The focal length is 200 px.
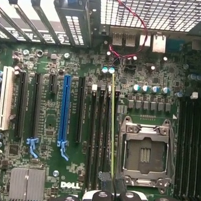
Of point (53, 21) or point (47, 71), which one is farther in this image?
point (47, 71)

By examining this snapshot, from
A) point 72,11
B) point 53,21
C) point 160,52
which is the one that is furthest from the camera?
point 160,52

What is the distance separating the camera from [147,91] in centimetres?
28.4

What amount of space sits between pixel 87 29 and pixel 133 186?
21.6 centimetres

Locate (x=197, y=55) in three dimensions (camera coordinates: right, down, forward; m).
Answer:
(0.142, -0.065, 0.289)

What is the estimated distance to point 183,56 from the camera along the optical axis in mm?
288

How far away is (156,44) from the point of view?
0.258 meters

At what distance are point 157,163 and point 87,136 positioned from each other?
0.341 ft

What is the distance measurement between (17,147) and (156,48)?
232 mm

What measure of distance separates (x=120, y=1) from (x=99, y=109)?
0.145m

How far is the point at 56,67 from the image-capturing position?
28.6cm

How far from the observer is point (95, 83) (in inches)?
11.21

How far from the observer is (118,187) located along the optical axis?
0.113m

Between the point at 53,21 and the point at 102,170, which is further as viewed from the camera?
the point at 102,170

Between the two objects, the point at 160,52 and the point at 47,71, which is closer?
the point at 160,52

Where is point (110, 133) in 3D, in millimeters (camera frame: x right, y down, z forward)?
(13, 46, 278)

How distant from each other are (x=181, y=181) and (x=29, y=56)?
277mm

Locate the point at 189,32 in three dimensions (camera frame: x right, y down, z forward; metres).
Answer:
(0.114, -0.087, 0.252)

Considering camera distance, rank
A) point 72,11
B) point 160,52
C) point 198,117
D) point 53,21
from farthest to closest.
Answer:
point 198,117 > point 160,52 > point 53,21 > point 72,11

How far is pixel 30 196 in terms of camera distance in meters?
0.268

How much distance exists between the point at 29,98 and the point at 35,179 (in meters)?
0.112

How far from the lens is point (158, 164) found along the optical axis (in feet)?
0.905

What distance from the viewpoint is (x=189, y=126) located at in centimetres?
28.0
